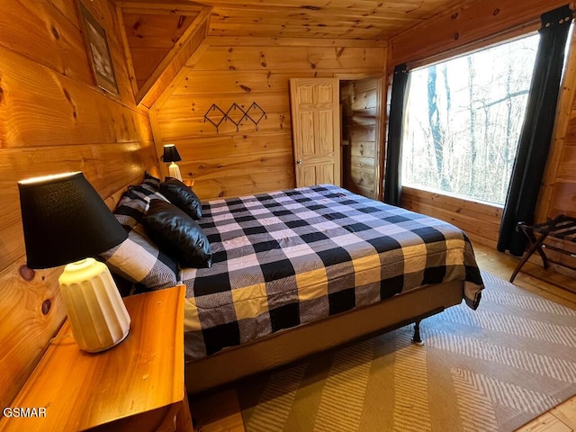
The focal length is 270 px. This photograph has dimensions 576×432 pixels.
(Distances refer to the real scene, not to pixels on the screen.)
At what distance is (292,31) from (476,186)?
2.93 m

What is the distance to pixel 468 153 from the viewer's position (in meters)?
3.12

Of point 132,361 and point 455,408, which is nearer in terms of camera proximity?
point 132,361

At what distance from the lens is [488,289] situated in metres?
2.21

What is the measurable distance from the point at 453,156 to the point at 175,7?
3.45 metres

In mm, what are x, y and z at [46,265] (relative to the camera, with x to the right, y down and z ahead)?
(-531, 110, 584)

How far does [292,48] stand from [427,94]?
193 centimetres

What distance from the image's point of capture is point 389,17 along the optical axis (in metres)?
3.10

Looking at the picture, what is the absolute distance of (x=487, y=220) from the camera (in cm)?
291

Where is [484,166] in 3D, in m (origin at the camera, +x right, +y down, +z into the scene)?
(2.19, -0.55, 2.96)

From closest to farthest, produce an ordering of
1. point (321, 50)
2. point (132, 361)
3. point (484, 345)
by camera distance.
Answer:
point (132, 361) < point (484, 345) < point (321, 50)

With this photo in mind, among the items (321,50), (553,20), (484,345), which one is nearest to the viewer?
(484,345)

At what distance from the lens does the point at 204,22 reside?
2723 millimetres

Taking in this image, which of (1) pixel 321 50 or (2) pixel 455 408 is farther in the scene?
(1) pixel 321 50

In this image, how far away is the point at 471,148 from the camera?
309 centimetres

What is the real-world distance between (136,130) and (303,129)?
219 cm

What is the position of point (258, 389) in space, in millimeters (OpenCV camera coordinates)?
(-165, 980, 1503)

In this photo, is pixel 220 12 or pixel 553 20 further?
pixel 220 12

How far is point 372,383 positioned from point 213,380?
0.86 meters

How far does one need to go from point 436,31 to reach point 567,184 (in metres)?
2.17

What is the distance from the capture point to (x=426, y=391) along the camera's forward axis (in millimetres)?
1415

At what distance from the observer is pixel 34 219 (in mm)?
572

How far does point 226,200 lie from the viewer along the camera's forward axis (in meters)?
2.80
